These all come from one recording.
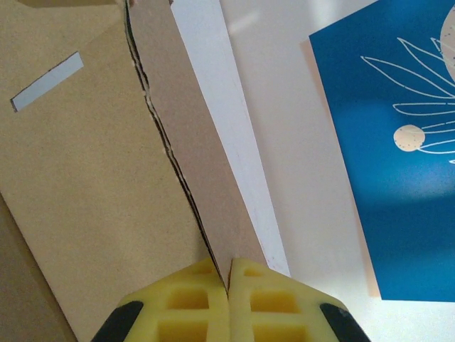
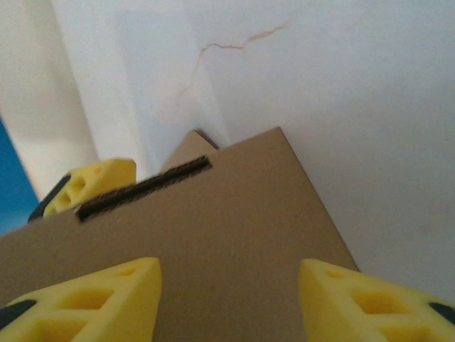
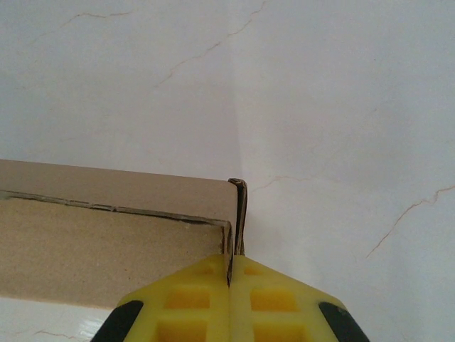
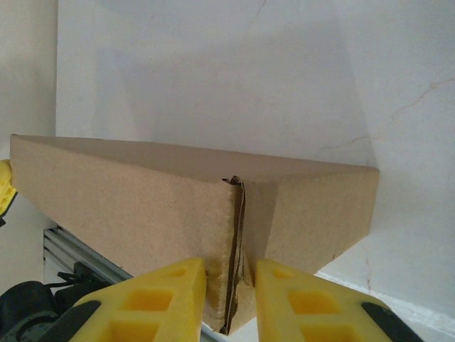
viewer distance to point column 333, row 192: 13.3 centimetres
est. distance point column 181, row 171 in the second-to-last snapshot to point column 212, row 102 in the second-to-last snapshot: 7.9 centimetres
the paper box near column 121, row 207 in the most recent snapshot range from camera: 12.5 centimetres
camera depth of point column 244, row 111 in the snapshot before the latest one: 28.8 centimetres
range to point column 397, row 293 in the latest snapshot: 19.2 centimetres
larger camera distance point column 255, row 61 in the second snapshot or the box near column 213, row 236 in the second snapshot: point column 255, row 61 in the second snapshot
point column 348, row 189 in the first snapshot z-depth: 42.5 centimetres
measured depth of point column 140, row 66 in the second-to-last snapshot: 31.8 centimetres
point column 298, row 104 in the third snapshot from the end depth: 14.1 centimetres
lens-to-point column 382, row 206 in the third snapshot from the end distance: 12.4 centimetres
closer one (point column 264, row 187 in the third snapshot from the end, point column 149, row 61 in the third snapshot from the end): point column 264, row 187 in the third snapshot from the end
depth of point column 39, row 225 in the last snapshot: 69.5 centimetres
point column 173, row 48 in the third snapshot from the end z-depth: 21.1 centimetres
